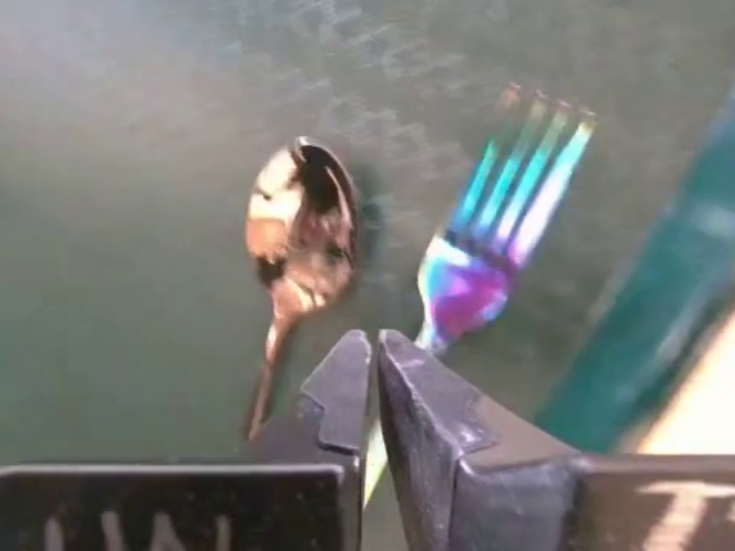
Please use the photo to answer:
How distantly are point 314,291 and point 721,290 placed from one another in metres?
0.113

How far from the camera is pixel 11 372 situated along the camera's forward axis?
0.208 metres

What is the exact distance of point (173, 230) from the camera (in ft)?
0.574

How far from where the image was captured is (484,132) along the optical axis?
14.2cm

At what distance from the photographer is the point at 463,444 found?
0.061 metres

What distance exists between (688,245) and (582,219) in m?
0.026

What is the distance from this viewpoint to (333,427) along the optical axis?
2.54 inches

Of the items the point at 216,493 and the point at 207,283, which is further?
the point at 207,283

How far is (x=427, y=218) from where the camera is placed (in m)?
0.150

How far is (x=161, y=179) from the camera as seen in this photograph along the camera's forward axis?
0.173 metres

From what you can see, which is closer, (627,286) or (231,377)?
(627,286)

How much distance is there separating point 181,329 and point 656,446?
156 millimetres

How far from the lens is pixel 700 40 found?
0.412 feet

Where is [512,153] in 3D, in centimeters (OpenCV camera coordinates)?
(4.0, -3.4, 14.1)

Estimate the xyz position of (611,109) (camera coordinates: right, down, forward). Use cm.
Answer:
(6.3, -4.3, 13.3)

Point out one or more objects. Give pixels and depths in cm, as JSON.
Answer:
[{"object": "tray", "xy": [29, 182], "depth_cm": 19.2}, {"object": "spoon", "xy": [296, 230], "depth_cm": 16.1}]

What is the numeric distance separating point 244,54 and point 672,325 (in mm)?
149

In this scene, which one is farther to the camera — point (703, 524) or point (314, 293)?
point (314, 293)
